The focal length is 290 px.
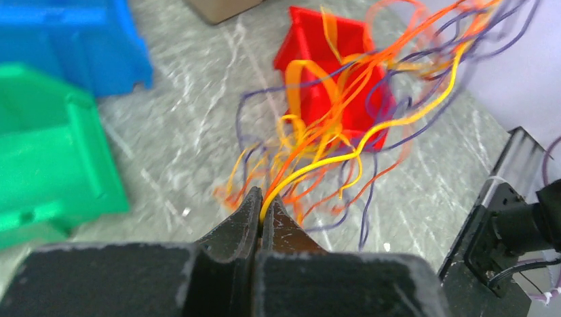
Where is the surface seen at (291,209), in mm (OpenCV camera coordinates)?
(12, 59, 335)

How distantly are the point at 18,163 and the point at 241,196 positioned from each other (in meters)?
0.201

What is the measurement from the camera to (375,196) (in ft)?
1.278

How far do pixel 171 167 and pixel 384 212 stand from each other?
0.270 meters

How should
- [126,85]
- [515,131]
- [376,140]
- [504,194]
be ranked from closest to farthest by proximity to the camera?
[126,85] < [376,140] < [504,194] < [515,131]

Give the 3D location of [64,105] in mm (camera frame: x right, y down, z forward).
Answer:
(-191, -47, 254)

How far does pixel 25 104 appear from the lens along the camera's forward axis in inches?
9.28

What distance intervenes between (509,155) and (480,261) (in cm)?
26.8

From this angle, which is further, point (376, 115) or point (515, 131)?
point (515, 131)

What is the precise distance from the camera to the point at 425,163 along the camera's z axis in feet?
1.492

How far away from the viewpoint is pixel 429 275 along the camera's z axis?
1.28 inches

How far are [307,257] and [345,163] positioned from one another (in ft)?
1.217

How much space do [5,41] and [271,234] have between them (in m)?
0.244

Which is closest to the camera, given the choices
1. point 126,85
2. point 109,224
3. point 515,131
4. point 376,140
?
point 109,224

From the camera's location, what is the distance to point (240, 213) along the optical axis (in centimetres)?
10.6

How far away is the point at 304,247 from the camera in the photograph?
0.078m

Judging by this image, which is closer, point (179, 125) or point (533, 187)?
point (179, 125)

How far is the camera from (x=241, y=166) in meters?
0.334

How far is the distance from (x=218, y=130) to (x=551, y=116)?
63.9 cm

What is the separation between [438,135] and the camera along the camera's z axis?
1.634ft

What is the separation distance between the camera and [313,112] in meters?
0.329

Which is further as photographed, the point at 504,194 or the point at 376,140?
the point at 504,194

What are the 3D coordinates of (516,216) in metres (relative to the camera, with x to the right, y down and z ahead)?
(0.329, 0.081, 0.405)
